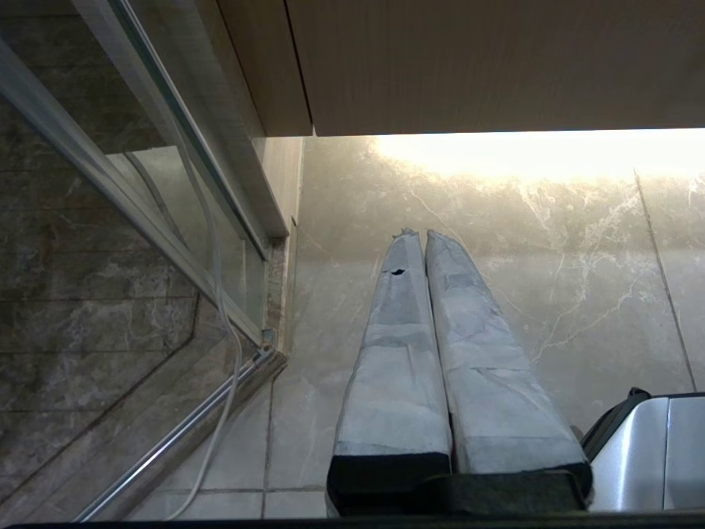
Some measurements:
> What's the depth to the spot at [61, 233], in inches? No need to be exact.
28in
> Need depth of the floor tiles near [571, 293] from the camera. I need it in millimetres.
647mm
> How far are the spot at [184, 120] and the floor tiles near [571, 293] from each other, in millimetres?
538mm
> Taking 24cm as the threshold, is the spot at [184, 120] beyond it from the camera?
Yep
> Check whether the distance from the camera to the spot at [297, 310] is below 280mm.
Nope
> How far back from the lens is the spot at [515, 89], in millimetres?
487mm
